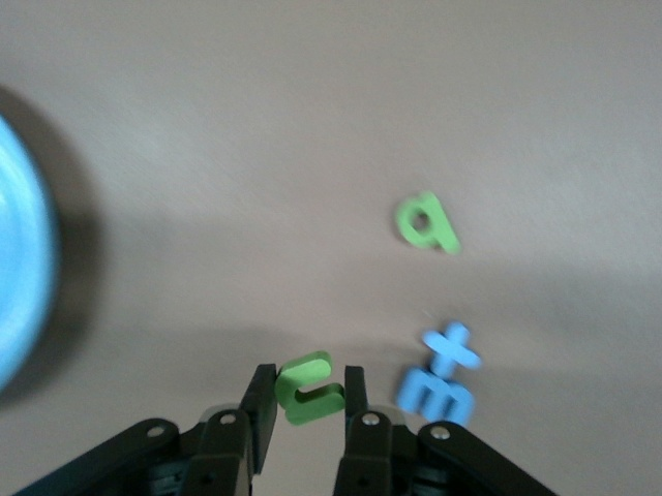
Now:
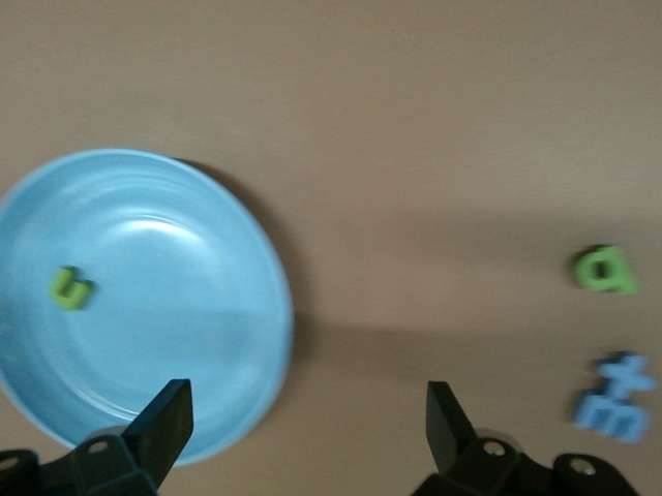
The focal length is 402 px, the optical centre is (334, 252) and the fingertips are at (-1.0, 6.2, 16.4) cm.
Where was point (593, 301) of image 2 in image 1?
[416, 259]
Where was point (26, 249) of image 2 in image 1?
out of view
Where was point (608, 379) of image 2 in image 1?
[433, 352]
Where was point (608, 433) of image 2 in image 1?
[434, 417]
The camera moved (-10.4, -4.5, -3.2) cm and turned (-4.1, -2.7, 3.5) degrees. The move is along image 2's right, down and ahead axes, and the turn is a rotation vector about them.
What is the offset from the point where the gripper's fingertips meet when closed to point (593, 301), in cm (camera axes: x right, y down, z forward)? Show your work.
In image 1: (416, 259)
Lens distortion: small
With the camera's turn undone = (416, 259) rotated by (4.1, 2.7, -3.5) degrees = (435, 224)
Shift in x = 435 - 593 = -158 px
Pixels from centre = 435 - 334 = 101 px
Depth = (focal length * move right - pixels from centre * move ahead) / shift = (402 * (-10.4) - 101 * (-3.2)) / (-158) = (-4180.8 - (-323.2)) / (-158) = -3857.6 / (-158) = 24.4 cm
Right of the camera: about 15.9 cm
Down from the camera: about 3.0 cm
Offset = (right, down, depth) - fingertips = (15.9, 3.0, 24.4) - (-1.0, 6.2, 16.4) = (16.9, -3.2, 8.0) cm
Between the fingers? no
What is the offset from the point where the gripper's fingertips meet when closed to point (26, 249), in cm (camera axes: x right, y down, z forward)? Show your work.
In image 1: out of view, so can't triangulate
Depth: about 25.6 cm
Right of the camera: about -19.8 cm
Down from the camera: about -0.2 cm
Offset = (right, down, depth) - fingertips = (-19.8, -0.2, 25.6) - (-1.0, 6.2, 16.4) = (-18.8, -6.4, 9.2) cm
Between the fingers? no
